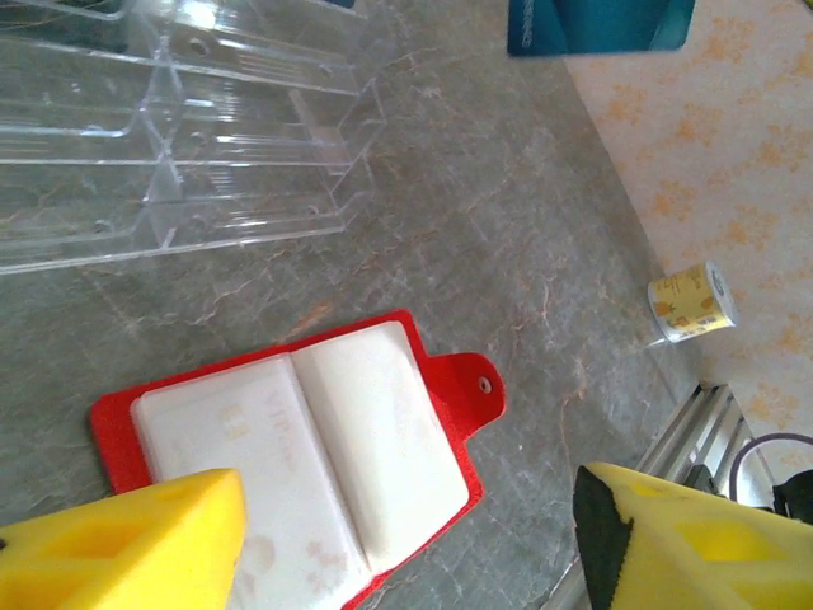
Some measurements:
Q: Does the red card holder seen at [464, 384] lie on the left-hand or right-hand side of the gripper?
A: right
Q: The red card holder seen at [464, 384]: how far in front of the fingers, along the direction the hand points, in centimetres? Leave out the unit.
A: 14.3
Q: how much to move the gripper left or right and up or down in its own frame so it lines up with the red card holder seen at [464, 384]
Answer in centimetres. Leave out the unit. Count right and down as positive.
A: [2.9, 7.5]
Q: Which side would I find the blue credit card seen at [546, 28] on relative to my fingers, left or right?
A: right
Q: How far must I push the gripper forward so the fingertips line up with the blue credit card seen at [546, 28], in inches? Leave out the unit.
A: 4.2
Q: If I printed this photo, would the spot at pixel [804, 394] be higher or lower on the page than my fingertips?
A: higher
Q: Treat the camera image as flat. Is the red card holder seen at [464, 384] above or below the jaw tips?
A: above
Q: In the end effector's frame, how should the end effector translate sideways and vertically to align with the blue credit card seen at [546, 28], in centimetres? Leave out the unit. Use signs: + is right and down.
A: [4.3, -8.3]
